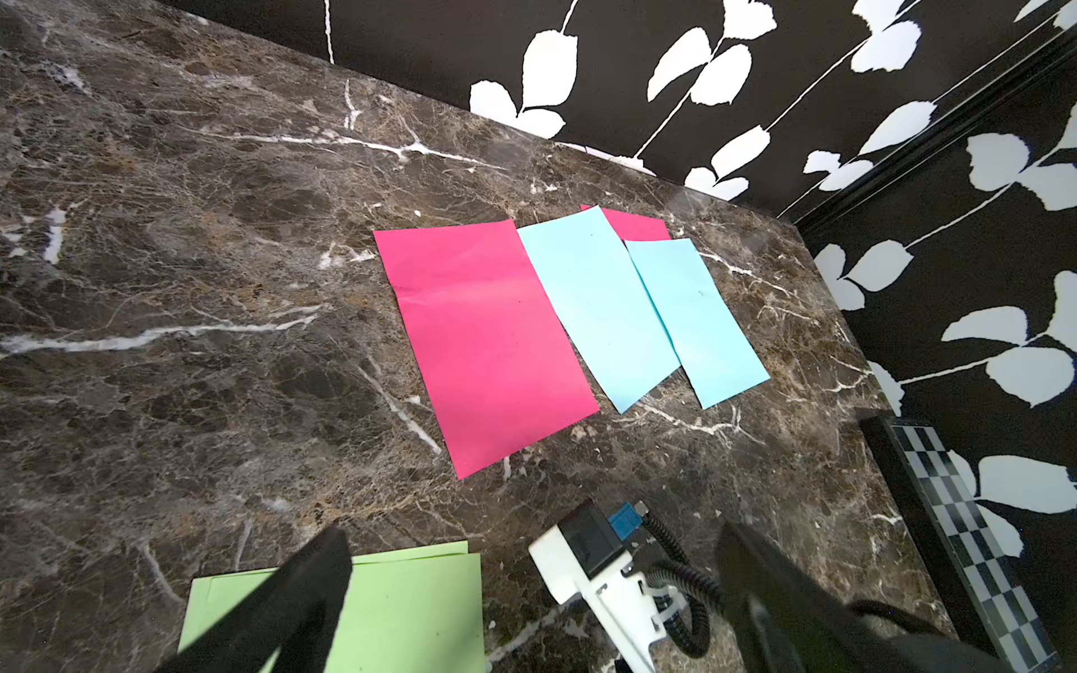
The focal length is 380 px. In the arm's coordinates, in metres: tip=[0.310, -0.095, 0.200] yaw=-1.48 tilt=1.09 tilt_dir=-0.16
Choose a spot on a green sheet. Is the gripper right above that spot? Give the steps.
Green sheet: at (409, 625)
Going straight down, the gripper lands at: (403, 566)
Gap right in the picture ≈ 0.009 m
Gap up in the picture ≈ -0.028 m
Picture right, in the arm's axes = (cos(yaw), sin(yaw)) = (cos(-1.48), sin(-1.48)) = (0.091, -0.996)
Picture up, in the arm's axes = (-sin(yaw), cos(yaw)) = (0.996, 0.091)
Move = gap right × picture right + gap up × picture up = 0.009 × (0.091, -0.996) + (-0.028) × (0.996, 0.091) = (-0.027, -0.012) m
Target = tip + move = (0.310, -0.095) + (-0.027, -0.012) = (0.283, -0.107) m
Length of the move = √((-0.027)² + (-0.012)²) = 0.030 m
Lined up (within 0.02 m)? 0.030 ≥ 0.02, so no
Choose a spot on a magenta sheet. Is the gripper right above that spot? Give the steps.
Magenta sheet: at (499, 365)
Going straight down, the gripper lands at: (403, 566)
Gap right in the picture ≈ 0.057 m
Gap up in the picture ≈ 0.141 m
Picture right, in the arm's axes = (cos(yaw), sin(yaw)) = (cos(-1.48), sin(-1.48)) = (0.091, -0.996)
Picture up, in the arm's axes = (-sin(yaw), cos(yaw)) = (0.996, 0.091)
Move = gap right × picture right + gap up × picture up = 0.057 × (0.091, -0.996) + 0.141 × (0.996, 0.091) = (0.146, -0.044) m
Target = tip + move = (0.310, -0.095) + (0.146, -0.044) = (0.456, -0.139) m
Length of the move = √(0.146² + (-0.044)²) = 0.152 m
Lined up (within 0.02 m)? 0.152 ≥ 0.02, so no
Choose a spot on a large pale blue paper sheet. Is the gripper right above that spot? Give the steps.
Large pale blue paper sheet: at (578, 253)
Going straight down, the gripper lands at: (403, 566)
Gap right in the picture ≈ 0.146 m
Gap up in the picture ≈ 0.294 m
Picture right, in the arm's axes = (cos(yaw), sin(yaw)) = (cos(-1.48), sin(-1.48)) = (0.091, -0.996)
Picture up, in the arm's axes = (-sin(yaw), cos(yaw)) = (0.996, 0.091)
Move = gap right × picture right + gap up × picture up = 0.146 × (0.091, -0.996) + 0.294 × (0.996, 0.091) = (0.306, -0.119) m
Target = tip + move = (0.310, -0.095) + (0.306, -0.119) = (0.616, -0.214) m
Length of the move = √(0.306² + (-0.119)²) = 0.328 m
Lined up (within 0.02 m)? 0.328 ≥ 0.02, so no
